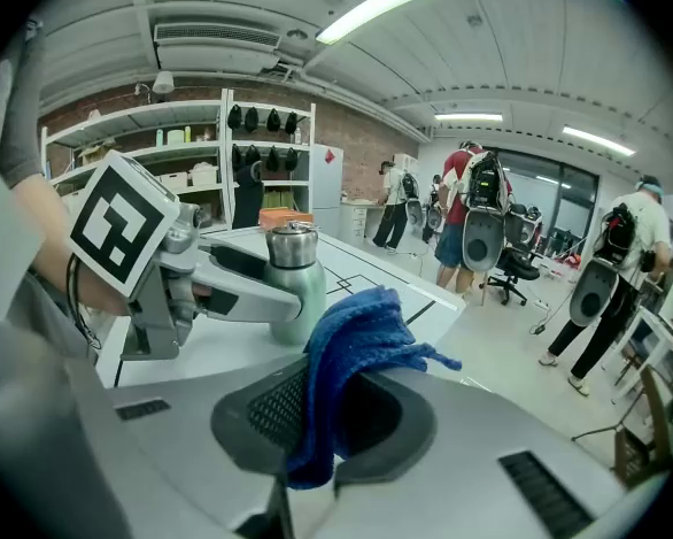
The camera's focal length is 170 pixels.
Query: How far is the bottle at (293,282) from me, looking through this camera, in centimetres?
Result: Roughly 16.1 centimetres from the viewpoint.
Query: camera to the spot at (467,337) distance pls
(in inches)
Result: 49.6 inches from the camera.
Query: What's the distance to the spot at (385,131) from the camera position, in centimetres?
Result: Roughly 331.5 centimetres.
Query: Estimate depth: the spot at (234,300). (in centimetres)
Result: I'd estimate 12.0 centimetres.
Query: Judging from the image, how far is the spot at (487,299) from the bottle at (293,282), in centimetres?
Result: That's roughly 246.4 centimetres.
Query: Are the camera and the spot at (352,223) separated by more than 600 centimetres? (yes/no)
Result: no
